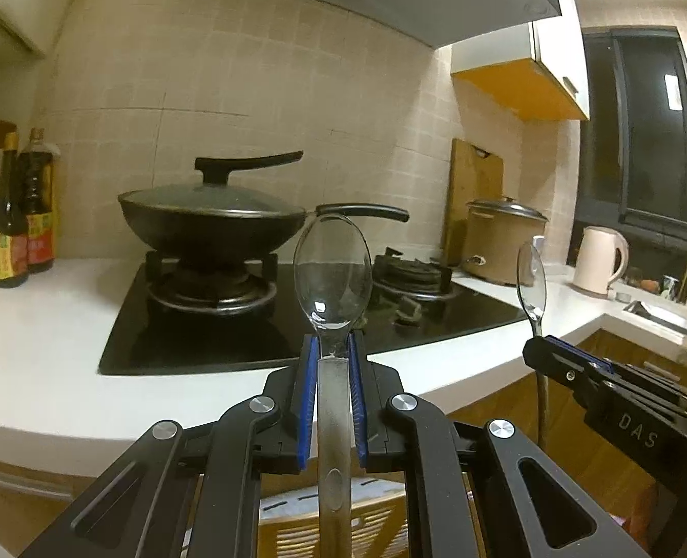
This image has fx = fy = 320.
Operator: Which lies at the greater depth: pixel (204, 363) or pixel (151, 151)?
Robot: Pixel (151, 151) is the farther one.
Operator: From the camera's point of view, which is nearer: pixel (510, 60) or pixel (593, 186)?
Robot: Pixel (510, 60) is closer.
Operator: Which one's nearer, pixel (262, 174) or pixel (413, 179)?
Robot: Pixel (262, 174) is closer.
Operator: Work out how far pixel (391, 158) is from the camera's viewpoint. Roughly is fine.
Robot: 0.89 m.
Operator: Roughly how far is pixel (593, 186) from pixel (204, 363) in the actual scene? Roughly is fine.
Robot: Somewhere around 1.75 m.
